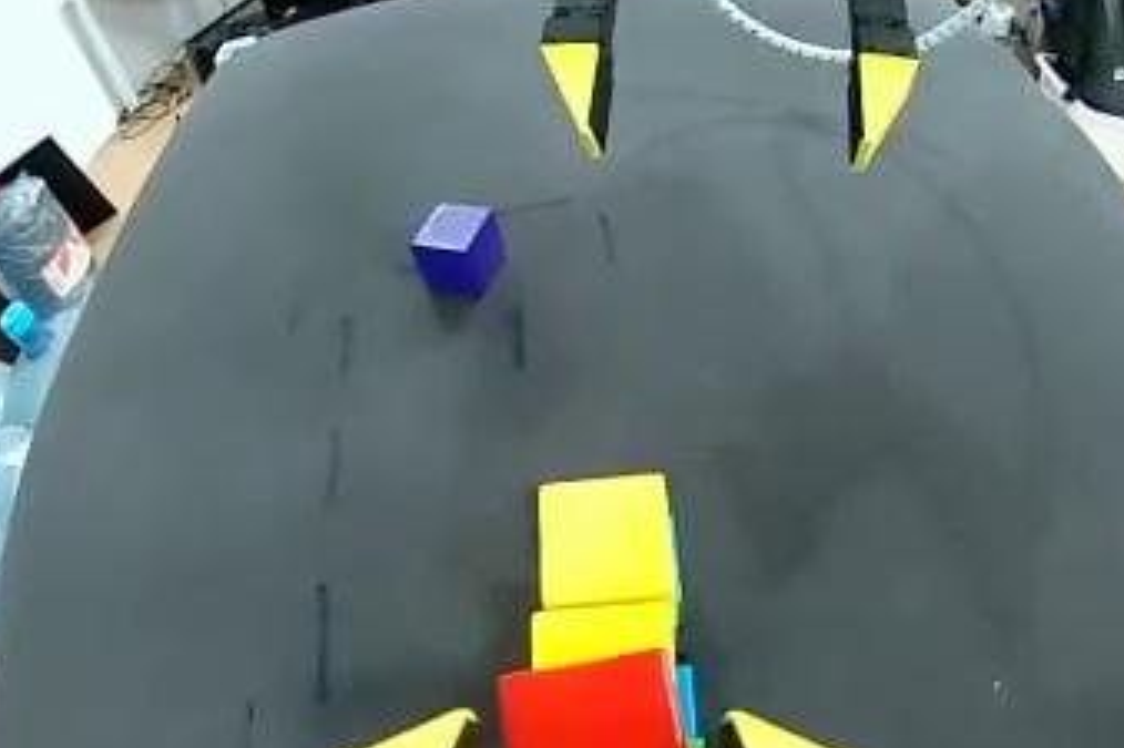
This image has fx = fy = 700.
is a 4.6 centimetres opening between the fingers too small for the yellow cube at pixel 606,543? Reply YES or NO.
NO
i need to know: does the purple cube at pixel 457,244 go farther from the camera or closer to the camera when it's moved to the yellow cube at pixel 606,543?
closer
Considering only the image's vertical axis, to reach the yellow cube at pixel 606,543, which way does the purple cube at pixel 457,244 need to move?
down
